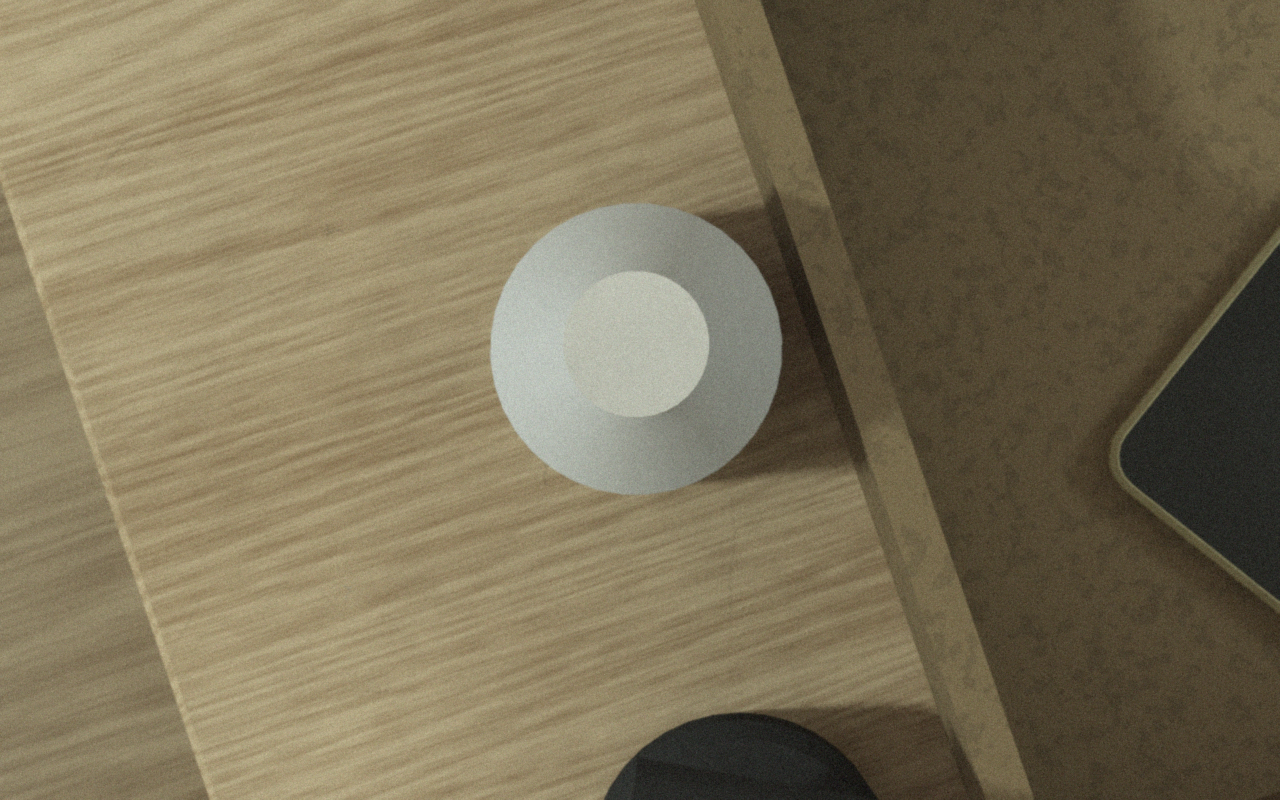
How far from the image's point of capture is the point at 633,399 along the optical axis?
81.3 centimetres

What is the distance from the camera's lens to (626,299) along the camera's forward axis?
813 mm

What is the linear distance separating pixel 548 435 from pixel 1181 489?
0.574 feet

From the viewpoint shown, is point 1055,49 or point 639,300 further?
point 1055,49

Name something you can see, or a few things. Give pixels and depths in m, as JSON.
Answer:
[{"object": "bottle", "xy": [636, 348], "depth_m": 0.813}]

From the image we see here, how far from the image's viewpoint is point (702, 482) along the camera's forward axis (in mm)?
951

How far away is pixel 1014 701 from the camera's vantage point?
3.108 feet

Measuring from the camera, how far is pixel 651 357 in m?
0.81

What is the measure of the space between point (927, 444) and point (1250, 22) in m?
0.13

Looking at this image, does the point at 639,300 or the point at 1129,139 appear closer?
the point at 639,300

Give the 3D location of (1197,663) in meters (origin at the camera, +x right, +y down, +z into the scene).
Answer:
(0.133, 0.063, 0.948)

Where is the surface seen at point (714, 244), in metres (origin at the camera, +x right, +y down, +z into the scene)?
(0.016, -0.033, 0.850)

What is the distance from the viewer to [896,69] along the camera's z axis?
37.36 inches

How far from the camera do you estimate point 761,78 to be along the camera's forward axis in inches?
34.52

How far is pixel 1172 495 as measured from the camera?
0.94m

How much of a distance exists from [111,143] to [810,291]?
0.18 m

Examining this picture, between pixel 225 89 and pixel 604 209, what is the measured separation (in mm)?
138
